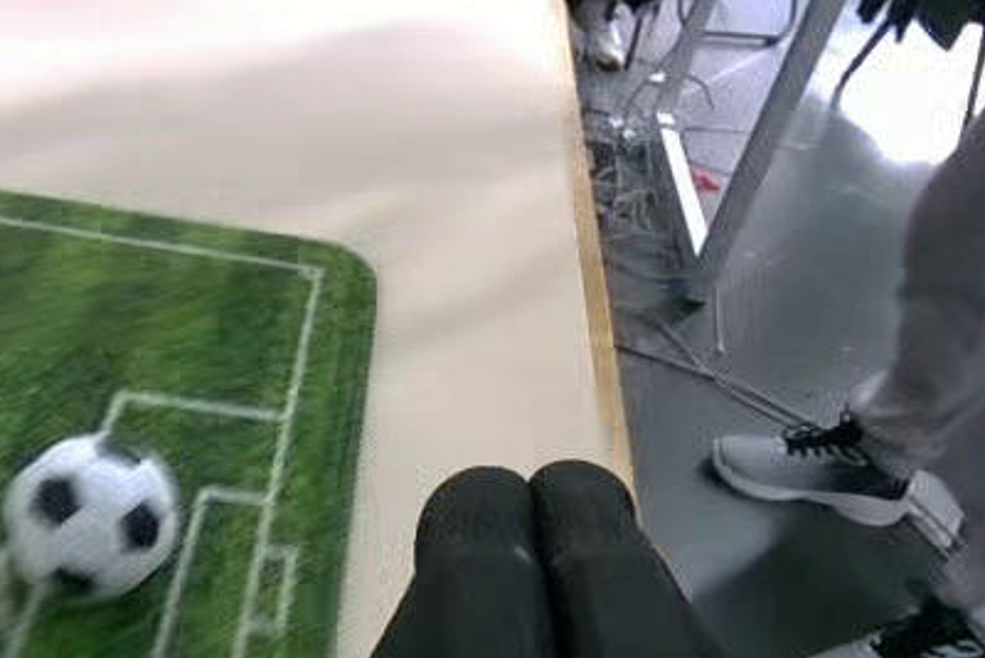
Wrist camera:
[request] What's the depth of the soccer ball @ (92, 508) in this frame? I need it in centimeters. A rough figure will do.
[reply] 14
